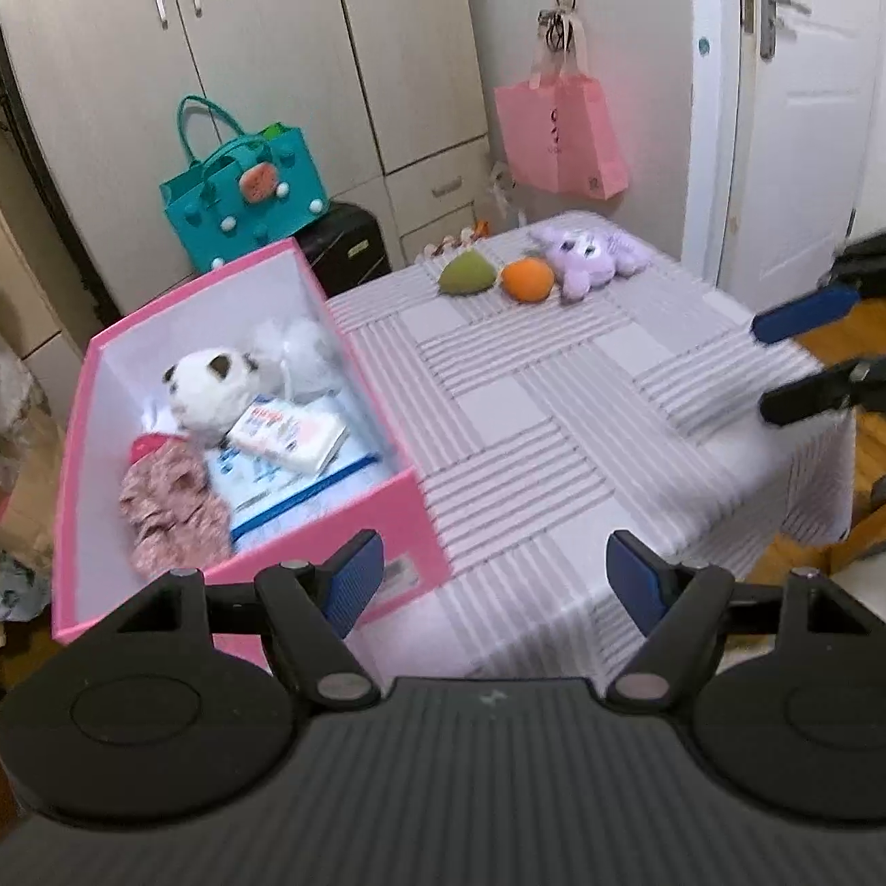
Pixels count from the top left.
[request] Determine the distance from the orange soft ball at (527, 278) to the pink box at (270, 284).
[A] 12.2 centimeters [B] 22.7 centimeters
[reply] [B] 22.7 centimeters
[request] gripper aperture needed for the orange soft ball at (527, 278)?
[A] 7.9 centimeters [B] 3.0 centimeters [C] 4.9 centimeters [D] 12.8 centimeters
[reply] [C] 4.9 centimeters
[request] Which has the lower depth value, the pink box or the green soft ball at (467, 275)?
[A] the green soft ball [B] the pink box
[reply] [B] the pink box
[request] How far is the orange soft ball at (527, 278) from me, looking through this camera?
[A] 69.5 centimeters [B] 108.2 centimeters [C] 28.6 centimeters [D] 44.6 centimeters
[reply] [D] 44.6 centimeters
